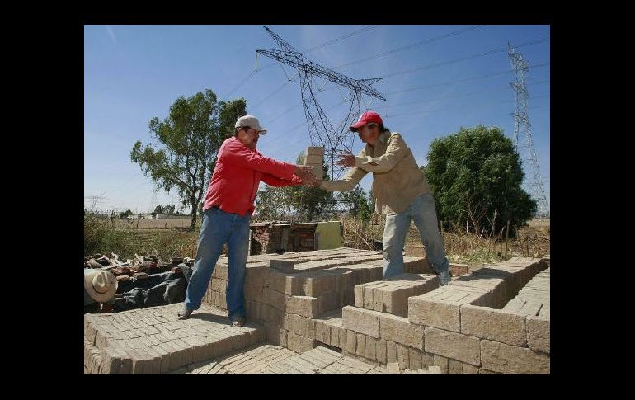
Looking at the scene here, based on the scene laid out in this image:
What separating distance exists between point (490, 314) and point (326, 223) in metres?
6.75

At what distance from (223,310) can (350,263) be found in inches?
65.7

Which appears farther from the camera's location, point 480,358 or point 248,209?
point 248,209

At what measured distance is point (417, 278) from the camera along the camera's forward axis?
3262mm

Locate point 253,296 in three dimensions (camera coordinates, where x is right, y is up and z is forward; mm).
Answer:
(-712, -1075, 3762)

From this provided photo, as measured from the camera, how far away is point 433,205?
144 inches

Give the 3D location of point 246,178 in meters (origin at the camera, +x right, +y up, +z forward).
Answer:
(-0.76, 0.23, 3.62)

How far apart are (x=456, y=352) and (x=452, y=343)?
0.06 meters

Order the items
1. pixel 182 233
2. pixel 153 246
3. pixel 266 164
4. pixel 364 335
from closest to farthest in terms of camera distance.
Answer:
pixel 364 335 < pixel 266 164 < pixel 153 246 < pixel 182 233

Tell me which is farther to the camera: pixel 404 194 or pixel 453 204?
pixel 453 204

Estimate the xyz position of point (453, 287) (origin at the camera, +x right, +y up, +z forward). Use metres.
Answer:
(1.15, -0.74, 2.84)

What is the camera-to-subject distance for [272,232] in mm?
8531

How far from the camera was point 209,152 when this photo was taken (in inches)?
922

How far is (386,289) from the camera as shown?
2717 mm

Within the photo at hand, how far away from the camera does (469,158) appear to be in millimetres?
18266

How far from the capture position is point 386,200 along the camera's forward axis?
377 centimetres

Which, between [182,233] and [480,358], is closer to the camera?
[480,358]

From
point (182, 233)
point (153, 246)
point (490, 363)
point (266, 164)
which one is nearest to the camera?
point (490, 363)

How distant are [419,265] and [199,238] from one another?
3.20 m

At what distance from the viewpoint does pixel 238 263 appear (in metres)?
3.64

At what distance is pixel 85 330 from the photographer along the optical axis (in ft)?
10.6

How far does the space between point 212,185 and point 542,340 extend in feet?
10.2

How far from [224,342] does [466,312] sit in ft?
6.68
